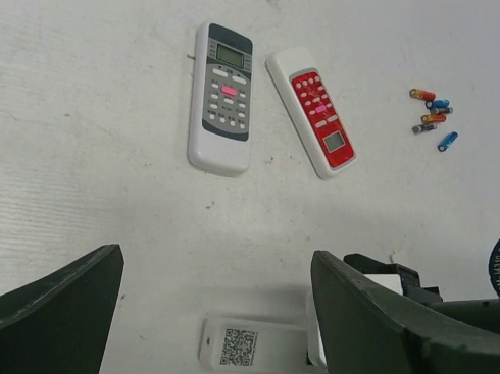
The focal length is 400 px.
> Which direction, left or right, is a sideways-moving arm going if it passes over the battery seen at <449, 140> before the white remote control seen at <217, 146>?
left
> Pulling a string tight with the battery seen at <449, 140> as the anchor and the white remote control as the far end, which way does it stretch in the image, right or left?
left
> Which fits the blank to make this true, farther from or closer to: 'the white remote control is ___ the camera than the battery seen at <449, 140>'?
closer to
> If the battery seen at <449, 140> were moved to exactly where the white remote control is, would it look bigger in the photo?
yes
